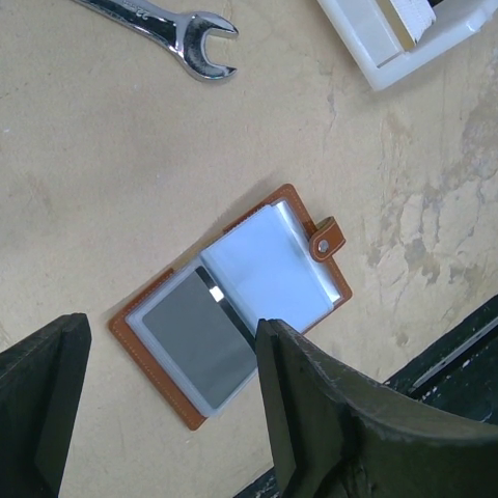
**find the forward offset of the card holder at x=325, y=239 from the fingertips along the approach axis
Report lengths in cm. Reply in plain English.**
Along the gripper's pointing direction, the card holder at x=325, y=239 lies ahead of the fingertips by 13.3 cm.

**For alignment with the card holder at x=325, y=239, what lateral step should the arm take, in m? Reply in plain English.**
For the fingers to line up with the card holder at x=325, y=239, the hand should shift 0.098 m to the right.

